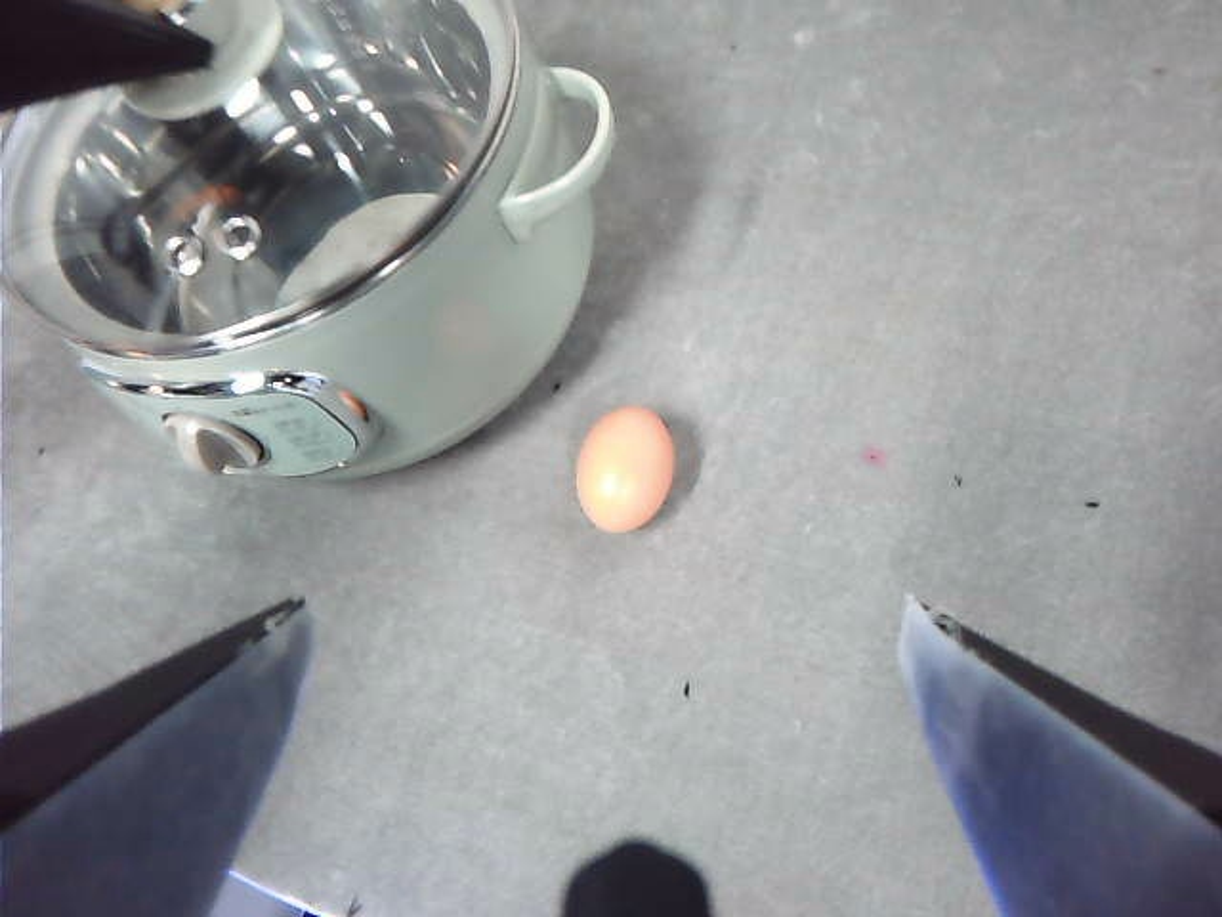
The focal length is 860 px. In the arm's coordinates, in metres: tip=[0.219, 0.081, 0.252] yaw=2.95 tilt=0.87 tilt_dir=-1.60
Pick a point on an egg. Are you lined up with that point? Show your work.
Egg: at (625, 463)
Where the gripper would land if lowered vertically: (731, 799)
Gap right in the image ≈ -0.036 m
Gap up in the image ≈ 0.129 m
Image right, in the arm's axes = (cos(yaw), sin(yaw)) = (cos(2.95), sin(2.95)) = (-0.982, 0.190)
Image up, in the arm's axes = (-sin(yaw), cos(yaw)) = (-0.190, -0.982)
Move = gap right × image right + gap up × image up = -0.036 × (-0.982, 0.190) + 0.129 × (-0.190, -0.982) = (0.011, -0.134) m
Target = tip + move = (0.219, 0.081) + (0.011, -0.134) = (0.230, -0.053) m
Distance to move = √(0.011² + (-0.134)²) = 0.134 m
Lined up (within 0.02 m)? 0.134 ≥ 0.02, so no
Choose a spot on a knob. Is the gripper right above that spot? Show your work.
Knob: at (214, 447)
Where the gripper would land if lowered vertically: (731, 799)
Gap right in the image ≈ -0.198 m
Gap up in the image ≈ 0.126 m
Image right, in the arm's axes = (cos(yaw), sin(yaw)) = (cos(2.95), sin(2.95)) = (-0.982, 0.190)
Image up, in the arm's axes = (-sin(yaw), cos(yaw)) = (-0.190, -0.982)
Move = gap right × image right + gap up × image up = -0.198 × (-0.982, 0.190) + 0.126 × (-0.190, -0.982) = (0.170, -0.161) m
Target = tip + move = (0.219, 0.081) + (0.170, -0.161) = (0.389, -0.080) m
Distance to move = √(0.170² + (-0.161)²) = 0.234 m
Lined up (within 0.02 m)? 0.234 ≥ 0.02, so no
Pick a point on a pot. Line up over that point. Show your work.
Pot: at (308, 249)
Where the gripper would land if lowered vertically: (731, 799)
Gap right in the image ≈ -0.214 m
Gap up in the image ≈ 0.279 m
Image right, in the arm's axes = (cos(yaw), sin(yaw)) = (cos(2.95), sin(2.95)) = (-0.982, 0.190)
Image up, in the arm's axes = (-sin(yaw), cos(yaw)) = (-0.190, -0.982)
Move = gap right × image right + gap up × image up = -0.214 × (-0.982, 0.190) + 0.279 × (-0.190, -0.982) = (0.157, -0.315) m
Target = tip + move = (0.219, 0.081) + (0.157, -0.315) = (0.376, -0.234) m
Distance to move = √(0.157² + (-0.315)²) = 0.352 m
Lined up before moving (within 0.02 m)? 0.352 ≥ 0.02, so no
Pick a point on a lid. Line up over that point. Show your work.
Lid: at (193, 211)
Where the gripper would land if lowered vertically: (731, 799)
Gap right in the image ≈ -0.248 m
Gap up in the image ≈ 0.268 m
Image right, in the arm's axes = (cos(yaw), sin(yaw)) = (cos(2.95), sin(2.95)) = (-0.982, 0.190)
Image up, in the arm's axes = (-sin(yaw), cos(yaw)) = (-0.190, -0.982)
Move = gap right × image right + gap up × image up = -0.248 × (-0.982, 0.190) + 0.268 × (-0.190, -0.982) = (0.193, -0.310) m
Target = tip + move = (0.219, 0.081) + (0.193, -0.310) = (0.412, -0.229) m
Distance to move = √(0.193² + (-0.310)²) = 0.365 m
Lined up before moving (within 0.02 m)? 0.365 ≥ 0.02, so no
